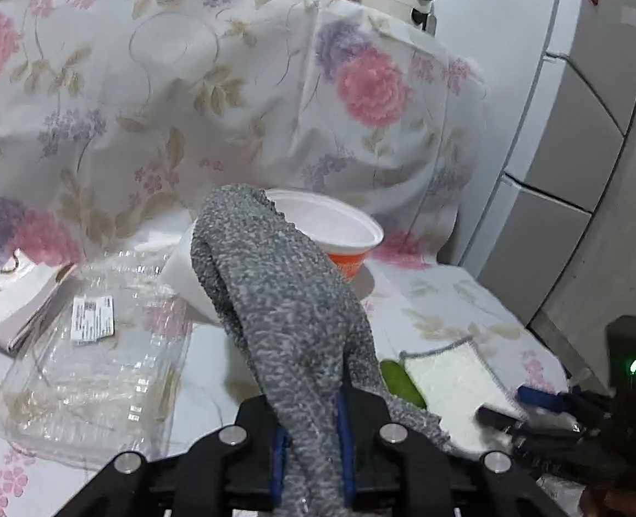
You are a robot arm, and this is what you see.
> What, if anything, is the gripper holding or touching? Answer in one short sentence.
The gripper is holding a grey cloth.
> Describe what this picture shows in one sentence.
A black gripper holds up a grey cloth over a floral-covered surface with a clear plastic container, a white and orange cup or bowl, and a white pad with a grey edge on it.
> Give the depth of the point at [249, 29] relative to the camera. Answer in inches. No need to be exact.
12
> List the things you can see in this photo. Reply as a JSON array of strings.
["grey cloth", "black gripper jaws", "white and orange cup or bowl", "clear plastic container with a white label", "white cloth or pad with a grey edge", "green object", "floral covering", "grey wall panels"]
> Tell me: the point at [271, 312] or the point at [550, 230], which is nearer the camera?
point at [271, 312]
